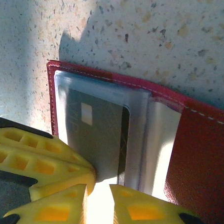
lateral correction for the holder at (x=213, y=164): Right
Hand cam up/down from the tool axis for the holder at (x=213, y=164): Up
